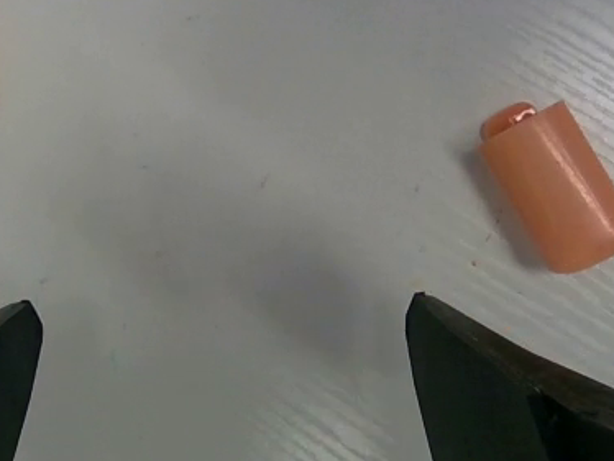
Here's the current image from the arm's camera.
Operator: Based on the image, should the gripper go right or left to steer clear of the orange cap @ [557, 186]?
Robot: Left.
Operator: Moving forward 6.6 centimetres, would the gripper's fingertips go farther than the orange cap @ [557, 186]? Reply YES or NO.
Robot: YES.
